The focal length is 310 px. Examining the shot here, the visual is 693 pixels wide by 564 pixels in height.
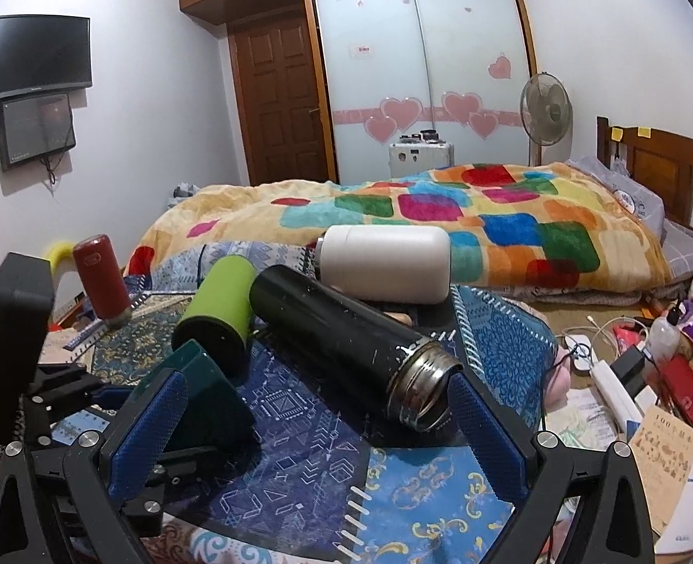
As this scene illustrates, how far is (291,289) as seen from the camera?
0.855ft

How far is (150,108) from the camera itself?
144.3cm

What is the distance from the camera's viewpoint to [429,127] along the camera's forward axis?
1838 mm

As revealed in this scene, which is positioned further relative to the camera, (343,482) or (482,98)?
(482,98)

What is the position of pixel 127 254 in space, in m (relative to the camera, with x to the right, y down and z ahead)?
(-1.161, -0.151, 1.372)

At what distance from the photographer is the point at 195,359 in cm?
15.4

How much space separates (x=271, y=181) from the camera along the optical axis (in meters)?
2.73

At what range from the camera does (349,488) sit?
6.05 inches

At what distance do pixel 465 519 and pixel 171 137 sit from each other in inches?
89.58

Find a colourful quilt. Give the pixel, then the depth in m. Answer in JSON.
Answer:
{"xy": [425, 209], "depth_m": 0.732}

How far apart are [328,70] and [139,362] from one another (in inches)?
82.73

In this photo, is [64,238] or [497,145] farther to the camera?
[497,145]

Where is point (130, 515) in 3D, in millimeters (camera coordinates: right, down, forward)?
(-84, 95, 76)

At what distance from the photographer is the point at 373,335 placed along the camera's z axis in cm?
19.3

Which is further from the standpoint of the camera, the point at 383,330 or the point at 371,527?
the point at 383,330

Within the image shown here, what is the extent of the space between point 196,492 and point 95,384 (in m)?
0.10

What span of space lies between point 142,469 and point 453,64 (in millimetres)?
2267

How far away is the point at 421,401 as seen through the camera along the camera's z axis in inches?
6.33
